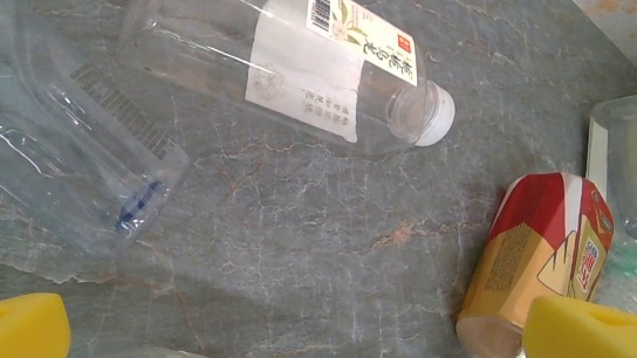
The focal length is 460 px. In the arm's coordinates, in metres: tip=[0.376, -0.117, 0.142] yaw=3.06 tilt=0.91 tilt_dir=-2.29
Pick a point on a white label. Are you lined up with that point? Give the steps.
White label: pixel (335, 16)
Where the gripper would land if lowered vertically: (114, 286)
Offset right in the picture ≈ 0.082 m
Offset up in the picture ≈ 0.128 m
Picture right, in the arm's axes = (cos(yaw), sin(yaw)) = (cos(3.06), sin(3.06)) = (-0.997, 0.082)
Picture up, in the arm's axes = (-sin(yaw), cos(yaw)) = (-0.082, -0.997)
Move = offset right * picture right + offset up * picture up = 0.082 * (-0.997, 0.082) + 0.128 * (-0.082, -0.997) = (-0.092, -0.121) m
Target = tip + move = (0.376, -0.117) + (-0.092, -0.121) = (0.284, -0.238) m
Length of the move = sqrt((-0.092)^2 + (-0.121)^2) = 0.152 m
Lined up (within 0.02 m)? 0.152 >= 0.02, so no
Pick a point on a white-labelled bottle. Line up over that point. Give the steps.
White-labelled bottle: pixel (228, 22)
Where the gripper would land if lowered vertically: (114, 286)
Offset right in the picture ≈ 0.025 m
Offset up in the picture ≈ 0.109 m
Picture right, in the arm's axes = (cos(yaw), sin(yaw)) = (cos(3.06), sin(3.06)) = (-0.997, 0.082)
Picture up, in the arm's axes = (-sin(yaw), cos(yaw)) = (-0.082, -0.997)
Move = offset right * picture right + offset up * picture up = 0.025 * (-0.997, 0.082) + 0.109 * (-0.082, -0.997) = (-0.034, -0.107) m
Target = tip + move = (0.376, -0.117) + (-0.034, -0.107) = (0.342, -0.224) m
Length of the move = sqrt((-0.034)^2 + (-0.107)^2) = 0.112 m
Lined up already (within 0.02 m)? 0.112 >= 0.02, so no
